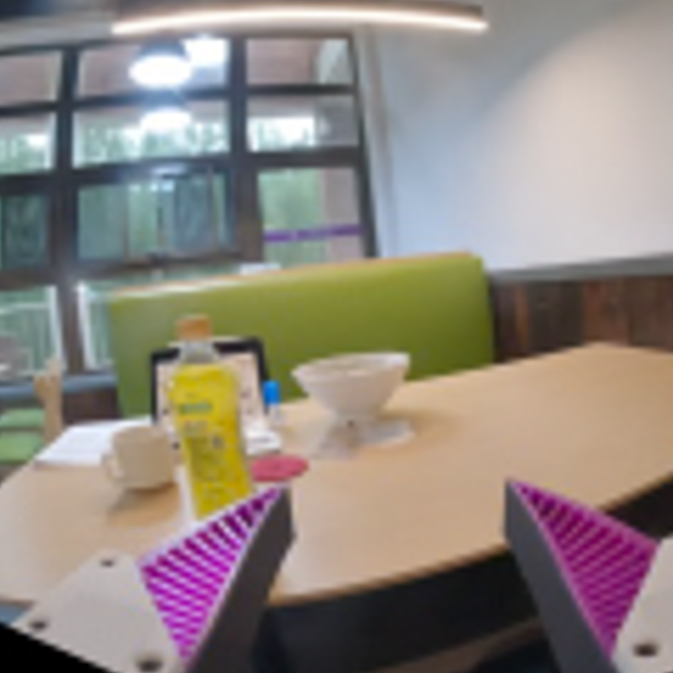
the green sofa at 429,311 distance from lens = 1694 mm.
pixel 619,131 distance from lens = 1101 mm.
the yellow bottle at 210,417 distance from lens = 393 mm.
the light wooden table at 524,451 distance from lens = 580 mm.
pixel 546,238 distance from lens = 1547 mm.
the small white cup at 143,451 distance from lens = 572 mm.
